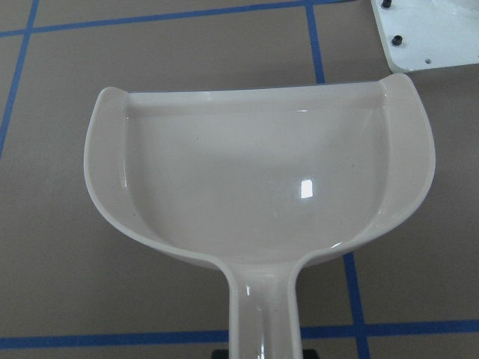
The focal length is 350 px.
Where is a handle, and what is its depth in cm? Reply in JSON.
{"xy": [263, 307], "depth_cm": 15.6}
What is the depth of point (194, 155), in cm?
25.7
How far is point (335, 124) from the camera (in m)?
0.261
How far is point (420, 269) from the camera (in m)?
0.323
